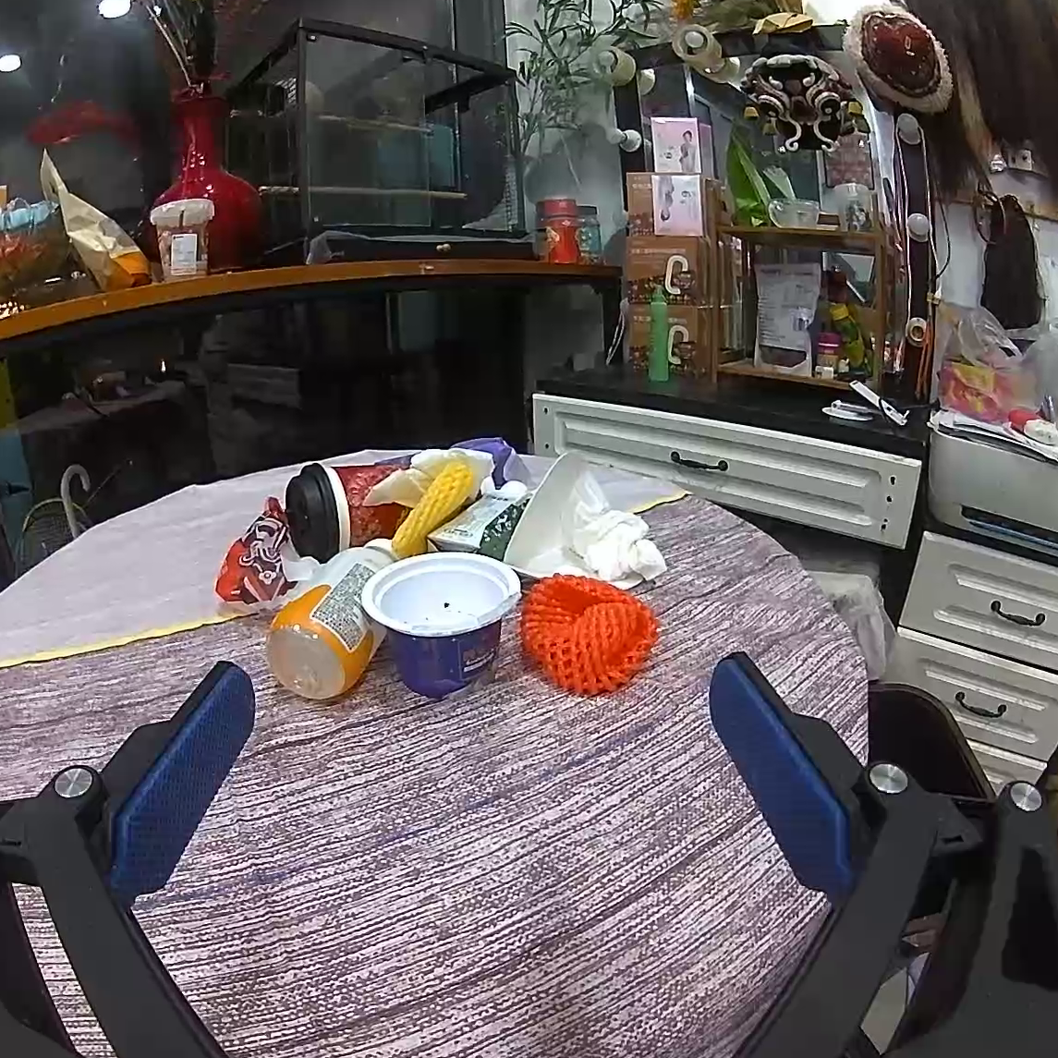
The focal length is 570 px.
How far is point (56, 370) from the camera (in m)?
1.312
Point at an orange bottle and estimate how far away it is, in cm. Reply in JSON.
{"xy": [324, 635], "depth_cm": 29.8}
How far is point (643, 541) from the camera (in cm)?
42.2
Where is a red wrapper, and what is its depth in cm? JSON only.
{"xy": [250, 565], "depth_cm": 39.7}
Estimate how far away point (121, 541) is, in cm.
54.8
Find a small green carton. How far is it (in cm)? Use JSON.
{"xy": [481, 524], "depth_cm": 44.0}
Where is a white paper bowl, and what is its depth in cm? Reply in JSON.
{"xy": [555, 519], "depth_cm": 44.7}
